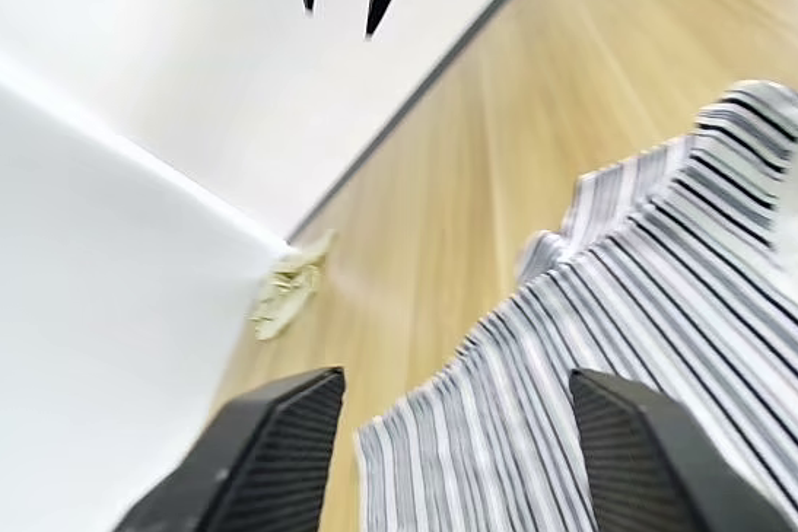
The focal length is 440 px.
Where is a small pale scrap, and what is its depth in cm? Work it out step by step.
Location: (285, 292)
Edge pixels: (253, 331), (330, 232)
Apparent span = sqrt((330 - 253)^2 + (331 - 232)^2) = 125 px
Actual span: about 24.6 cm
Depth = focal length * actual span / apparent span = 440 * 24.6 / 125 = 86.6 cm
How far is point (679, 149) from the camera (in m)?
0.305
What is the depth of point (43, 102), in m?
0.803
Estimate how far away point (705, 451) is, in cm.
6.4
